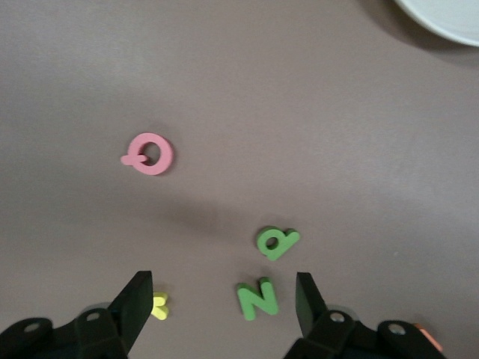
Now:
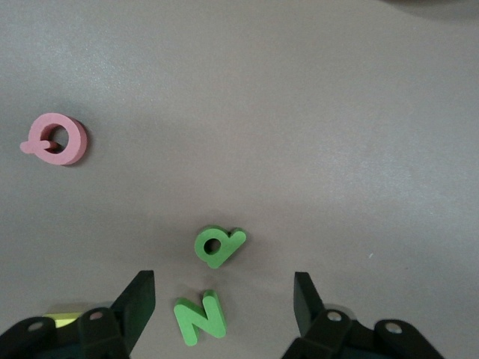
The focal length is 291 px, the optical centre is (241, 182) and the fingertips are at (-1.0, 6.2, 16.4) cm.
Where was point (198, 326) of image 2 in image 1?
[256, 305]
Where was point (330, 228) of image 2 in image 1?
[365, 231]
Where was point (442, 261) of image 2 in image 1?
[452, 259]
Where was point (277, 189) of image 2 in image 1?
[324, 199]
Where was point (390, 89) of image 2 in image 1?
[422, 121]
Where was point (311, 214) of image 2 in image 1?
[351, 219]
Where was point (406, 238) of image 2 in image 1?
[425, 240]
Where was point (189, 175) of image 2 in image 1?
[254, 185]
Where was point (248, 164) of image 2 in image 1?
[302, 178]
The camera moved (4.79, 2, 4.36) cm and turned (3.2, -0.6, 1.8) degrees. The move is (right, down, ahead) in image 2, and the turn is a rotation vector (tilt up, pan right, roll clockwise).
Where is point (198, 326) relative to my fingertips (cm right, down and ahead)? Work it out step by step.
Match in image 1: (256, 305)
Lens distortion: small
Corrected for the turn = (256, 305) rotated by (-3.2, 0.6, -1.8) degrees = (264, 324)
Parallax in x = 264 - 198 = 66 px
Pixels from centre = 264 - 241 = 23 px
Depth = (focal length * move right - pixels from centre * move ahead) / parallax = (291 * 4.79 - 23 * 4.36) / 66 = (1393.89 - 100.28) / 66 = 1293.61 / 66 = 19.6 cm
Right of the camera = (x - centre x) * depth / focal length = (198 - 241) * 19.6 / 291 = -2.9 cm
Down from the camera = (y - centre y) * depth / focal length = (326 - 182) * 19.6 / 291 = 9.7 cm
From the fingertips = (right, down, depth) - fingertips = (-2.9, 9.7, 19.6) - (-1.0, 6.2, 16.4) = (-1.9, 3.5, 3.2) cm
Is that point where the fingertips would close? no
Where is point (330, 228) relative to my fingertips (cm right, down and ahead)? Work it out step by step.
Match in image 1: (365, 231)
Lens distortion: small
Corrected for the turn = (365, 231) rotated by (-3.2, 0.6, -1.8) degrees = (372, 244)
Parallax in x = 372 - 330 = 42 px
Pixels from centre = 372 - 241 = 131 px
Depth = (focal length * move right - pixels from centre * move ahead) / parallax = (291 * 4.79 - 131 * 4.36) / 42 = (1393.89 - 571.16) / 42 = 822.73 / 42 = 19.6 cm
Right of the camera = (x - centre x) * depth / focal length = (330 - 241) * 19.6 / 291 = 6.0 cm
Down from the camera = (y - centre y) * depth / focal length = (228 - 182) * 19.6 / 291 = 3.1 cm
From the fingertips = (right, down, depth) - fingertips = (6.0, 3.1, 19.6) - (-1.0, 6.2, 16.4) = (7.0, -3.1, 3.2) cm
Is that point where the fingertips would close? no
